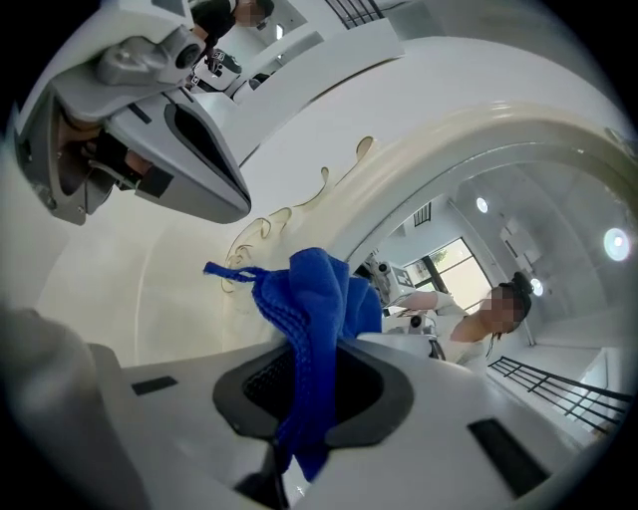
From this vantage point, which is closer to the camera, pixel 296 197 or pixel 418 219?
pixel 296 197

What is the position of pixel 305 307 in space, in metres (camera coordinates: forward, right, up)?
(0.093, -0.008, -0.031)

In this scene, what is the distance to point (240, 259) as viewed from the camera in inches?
8.17

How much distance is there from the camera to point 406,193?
0.382 ft

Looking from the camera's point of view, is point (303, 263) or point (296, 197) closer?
point (303, 263)

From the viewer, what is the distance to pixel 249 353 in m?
0.069

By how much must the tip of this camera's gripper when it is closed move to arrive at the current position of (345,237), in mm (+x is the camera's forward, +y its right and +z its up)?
(18, 30, 71)

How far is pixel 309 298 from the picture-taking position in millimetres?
94

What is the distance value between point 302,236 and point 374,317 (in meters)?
0.110

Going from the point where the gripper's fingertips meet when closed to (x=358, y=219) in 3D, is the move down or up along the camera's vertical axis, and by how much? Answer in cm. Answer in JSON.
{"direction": "up", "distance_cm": 8.5}

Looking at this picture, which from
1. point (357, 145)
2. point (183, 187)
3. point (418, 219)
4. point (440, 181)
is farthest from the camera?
point (418, 219)

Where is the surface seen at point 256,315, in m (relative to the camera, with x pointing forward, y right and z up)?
(0.159, -0.070, -0.064)

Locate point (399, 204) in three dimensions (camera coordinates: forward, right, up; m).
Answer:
(0.123, 0.073, 0.049)

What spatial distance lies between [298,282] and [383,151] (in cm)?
14.4

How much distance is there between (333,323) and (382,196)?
10.3 centimetres

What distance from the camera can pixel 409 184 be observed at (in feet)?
0.362

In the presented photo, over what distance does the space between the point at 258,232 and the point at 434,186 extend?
0.742 ft

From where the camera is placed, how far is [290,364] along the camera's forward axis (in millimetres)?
79

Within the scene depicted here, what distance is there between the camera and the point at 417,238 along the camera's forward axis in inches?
226.90

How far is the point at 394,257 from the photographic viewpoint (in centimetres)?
614.6

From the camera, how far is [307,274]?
98 millimetres

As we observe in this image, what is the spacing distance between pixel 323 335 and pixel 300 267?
0.148 ft

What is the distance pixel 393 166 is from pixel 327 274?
0.107m

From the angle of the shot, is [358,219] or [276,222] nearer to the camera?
[358,219]

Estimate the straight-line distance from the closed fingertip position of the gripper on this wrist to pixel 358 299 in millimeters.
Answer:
52

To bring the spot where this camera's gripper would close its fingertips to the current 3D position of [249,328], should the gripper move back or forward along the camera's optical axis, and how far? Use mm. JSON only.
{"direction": "forward", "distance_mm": 53}

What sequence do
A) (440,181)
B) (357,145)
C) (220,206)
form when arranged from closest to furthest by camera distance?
1. (220,206)
2. (440,181)
3. (357,145)
